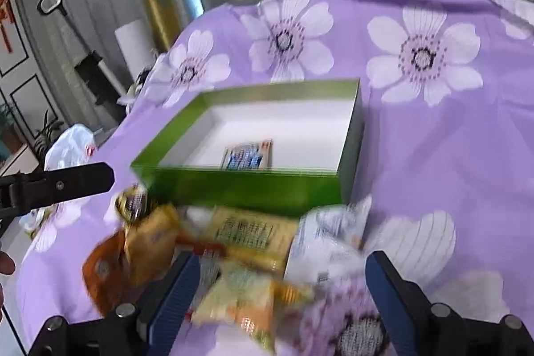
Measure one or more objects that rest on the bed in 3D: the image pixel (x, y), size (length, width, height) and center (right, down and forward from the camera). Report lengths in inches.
- yellow snack packet: [250, 300], [3.3, 2.4, 1.6], [-0.6, 3.9, 7.8] in

